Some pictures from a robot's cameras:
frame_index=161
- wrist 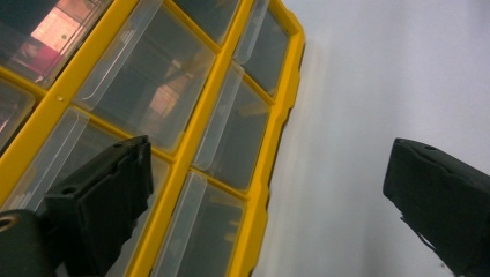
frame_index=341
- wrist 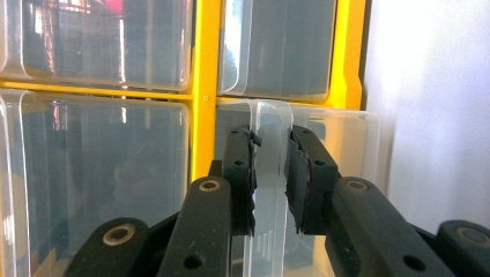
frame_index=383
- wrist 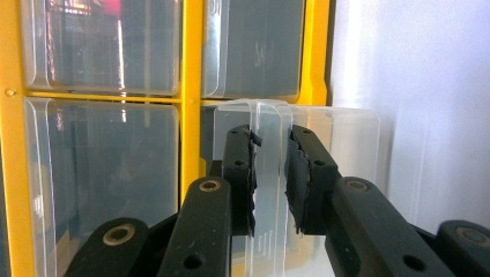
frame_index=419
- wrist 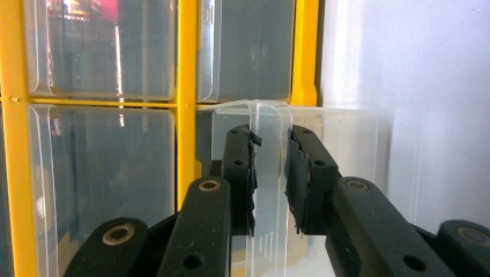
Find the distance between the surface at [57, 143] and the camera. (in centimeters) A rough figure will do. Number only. 15
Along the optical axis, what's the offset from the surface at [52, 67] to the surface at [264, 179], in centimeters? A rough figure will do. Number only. -5
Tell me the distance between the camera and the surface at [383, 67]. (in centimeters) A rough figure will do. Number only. 16
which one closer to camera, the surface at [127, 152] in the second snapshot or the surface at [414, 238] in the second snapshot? surface at [414, 238] in the second snapshot
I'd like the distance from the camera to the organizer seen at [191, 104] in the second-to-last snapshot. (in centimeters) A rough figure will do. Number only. 17
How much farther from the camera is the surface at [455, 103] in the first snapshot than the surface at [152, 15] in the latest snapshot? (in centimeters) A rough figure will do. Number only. 4
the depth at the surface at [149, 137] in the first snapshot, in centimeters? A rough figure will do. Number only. 19
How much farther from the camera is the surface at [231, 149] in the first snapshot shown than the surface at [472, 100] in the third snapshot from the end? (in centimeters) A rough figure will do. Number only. 13
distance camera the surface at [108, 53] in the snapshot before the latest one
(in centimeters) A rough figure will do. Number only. 15
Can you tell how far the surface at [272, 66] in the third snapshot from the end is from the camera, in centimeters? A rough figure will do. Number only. 15
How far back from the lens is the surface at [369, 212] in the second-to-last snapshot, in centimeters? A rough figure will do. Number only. 6
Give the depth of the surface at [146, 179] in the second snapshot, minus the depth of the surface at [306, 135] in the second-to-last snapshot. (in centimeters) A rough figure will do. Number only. 4
